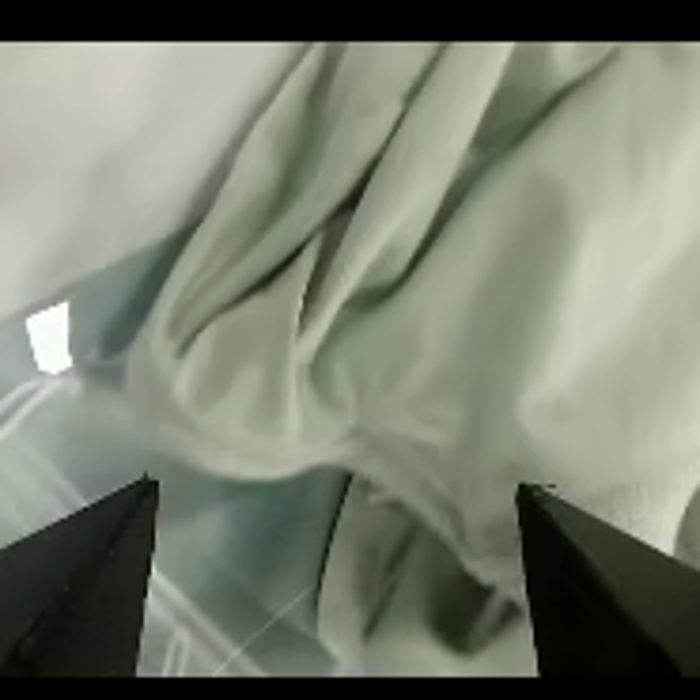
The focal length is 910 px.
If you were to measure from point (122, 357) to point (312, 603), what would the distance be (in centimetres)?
12.3

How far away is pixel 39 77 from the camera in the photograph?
14.3cm

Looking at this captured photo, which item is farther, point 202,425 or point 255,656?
point 255,656

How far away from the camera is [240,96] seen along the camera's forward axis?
174 mm

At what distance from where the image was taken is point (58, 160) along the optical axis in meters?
0.151

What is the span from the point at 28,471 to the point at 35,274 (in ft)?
0.132

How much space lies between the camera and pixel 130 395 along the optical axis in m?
0.185

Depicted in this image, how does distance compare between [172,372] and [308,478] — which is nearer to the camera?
[172,372]

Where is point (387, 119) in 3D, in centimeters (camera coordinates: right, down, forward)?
(0.8, -5.0, 19.8)

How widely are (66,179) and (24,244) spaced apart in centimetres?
1.3

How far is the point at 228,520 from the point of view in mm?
227

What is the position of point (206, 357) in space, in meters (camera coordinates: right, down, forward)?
(-0.031, 0.002, 0.196)

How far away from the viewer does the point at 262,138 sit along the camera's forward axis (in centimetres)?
18.1

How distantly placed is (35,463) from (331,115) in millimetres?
92

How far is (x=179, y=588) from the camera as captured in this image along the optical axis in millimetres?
223

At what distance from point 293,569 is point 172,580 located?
0.158 feet

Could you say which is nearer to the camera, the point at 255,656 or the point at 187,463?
the point at 187,463

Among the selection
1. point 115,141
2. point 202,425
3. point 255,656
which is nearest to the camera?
point 115,141

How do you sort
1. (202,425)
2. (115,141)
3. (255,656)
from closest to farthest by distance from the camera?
(115,141)
(202,425)
(255,656)

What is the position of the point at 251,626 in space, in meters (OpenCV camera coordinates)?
(-0.028, 0.078, 0.255)

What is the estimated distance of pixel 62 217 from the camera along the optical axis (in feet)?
0.512

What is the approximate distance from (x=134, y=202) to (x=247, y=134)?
0.028 metres

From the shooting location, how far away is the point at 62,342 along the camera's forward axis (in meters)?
0.167
